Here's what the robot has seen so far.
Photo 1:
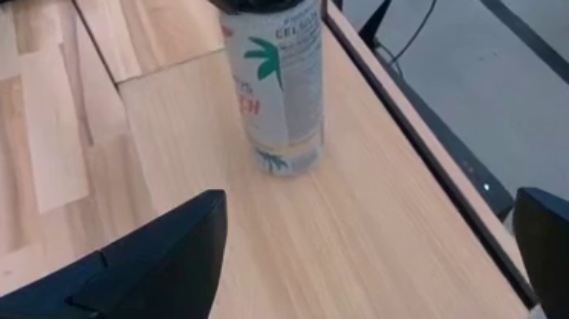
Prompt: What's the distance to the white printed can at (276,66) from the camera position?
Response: 276 millimeters

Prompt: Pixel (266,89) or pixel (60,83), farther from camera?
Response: pixel (60,83)

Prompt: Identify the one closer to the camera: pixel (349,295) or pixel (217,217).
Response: pixel (217,217)

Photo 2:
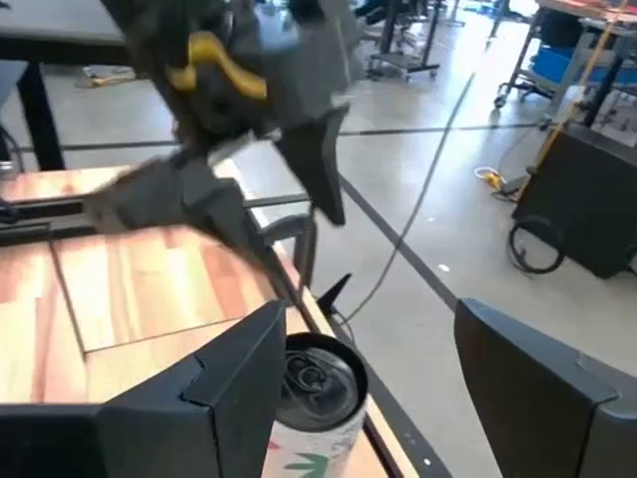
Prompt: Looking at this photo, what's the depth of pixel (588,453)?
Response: 58 millimeters

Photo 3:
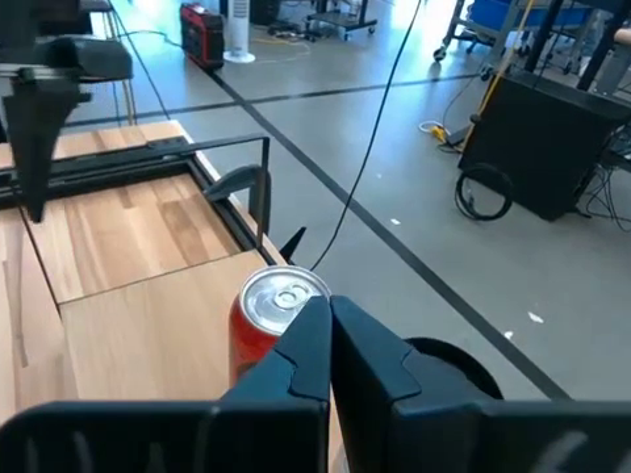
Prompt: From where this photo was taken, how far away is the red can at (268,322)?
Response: 231 millimeters

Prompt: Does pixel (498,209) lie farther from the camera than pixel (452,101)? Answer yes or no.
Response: no

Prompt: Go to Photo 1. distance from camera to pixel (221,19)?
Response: 263 millimeters

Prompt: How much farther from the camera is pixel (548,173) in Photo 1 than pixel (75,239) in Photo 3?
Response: 858 millimeters

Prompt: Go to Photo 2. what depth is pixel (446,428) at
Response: 1340 millimeters

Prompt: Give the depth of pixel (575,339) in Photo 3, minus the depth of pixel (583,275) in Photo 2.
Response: -460 millimeters

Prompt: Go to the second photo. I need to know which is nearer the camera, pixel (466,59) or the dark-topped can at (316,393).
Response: the dark-topped can at (316,393)

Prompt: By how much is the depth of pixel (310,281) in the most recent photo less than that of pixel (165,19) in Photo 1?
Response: 299 millimeters

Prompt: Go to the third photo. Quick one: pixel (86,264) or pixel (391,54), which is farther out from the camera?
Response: pixel (391,54)

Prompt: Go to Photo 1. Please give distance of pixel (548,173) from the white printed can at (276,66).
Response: 1324 millimeters

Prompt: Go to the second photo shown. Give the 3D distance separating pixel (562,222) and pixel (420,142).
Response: 1369 millimeters

